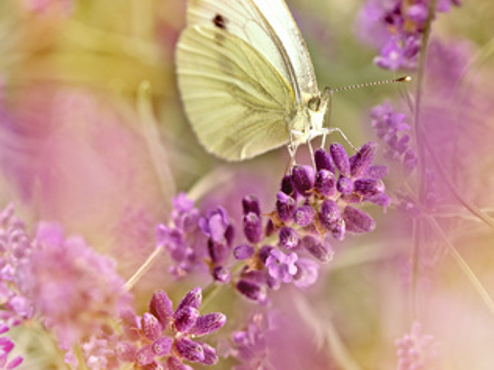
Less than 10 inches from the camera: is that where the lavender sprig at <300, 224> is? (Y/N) Y.
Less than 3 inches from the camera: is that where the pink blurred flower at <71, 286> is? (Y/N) N.
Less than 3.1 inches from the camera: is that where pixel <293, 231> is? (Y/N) N.
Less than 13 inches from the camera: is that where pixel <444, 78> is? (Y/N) Y.
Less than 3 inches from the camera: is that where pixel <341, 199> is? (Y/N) N.
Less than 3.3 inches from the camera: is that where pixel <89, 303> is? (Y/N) N.
